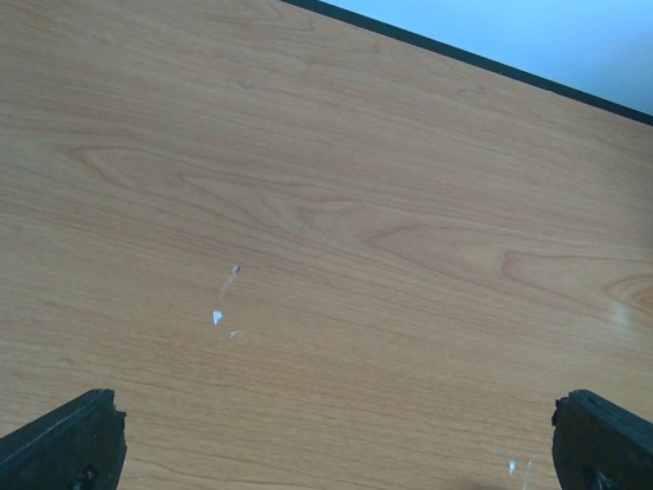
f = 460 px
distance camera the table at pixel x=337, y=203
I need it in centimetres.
About 33.3 cm.
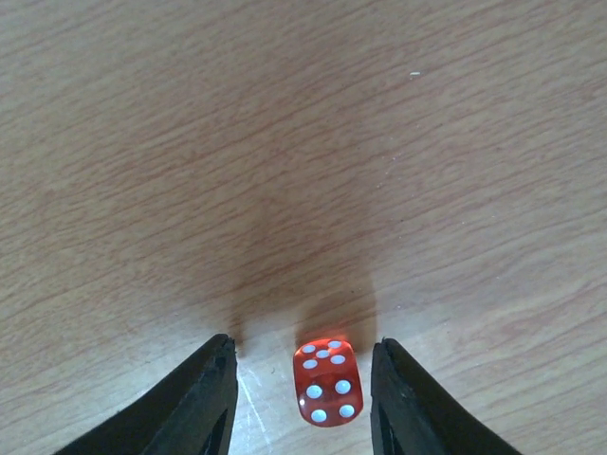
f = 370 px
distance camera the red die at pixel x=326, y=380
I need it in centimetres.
About 8.8 cm.
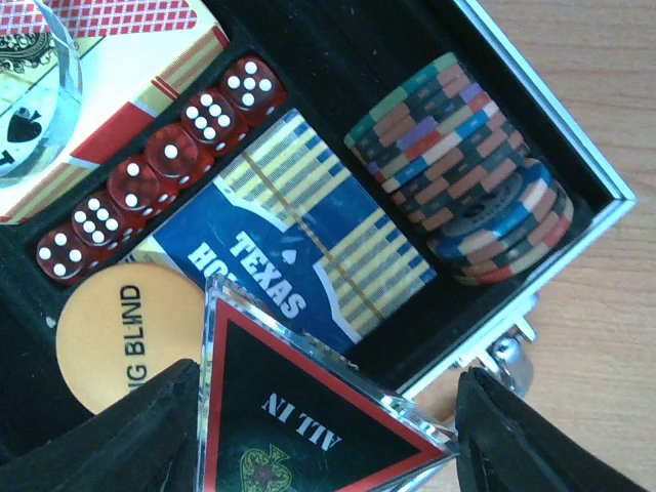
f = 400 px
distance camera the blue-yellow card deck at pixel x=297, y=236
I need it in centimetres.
About 11.7 cm.
